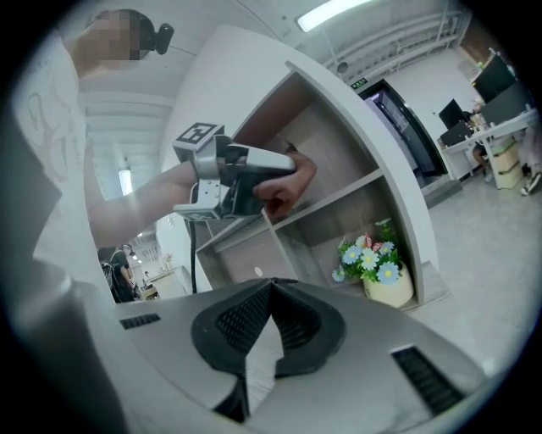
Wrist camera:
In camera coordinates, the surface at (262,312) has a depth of 3.5 inches.
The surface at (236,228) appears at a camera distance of 19.0 inches.
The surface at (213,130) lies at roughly 6.2 inches from the camera.
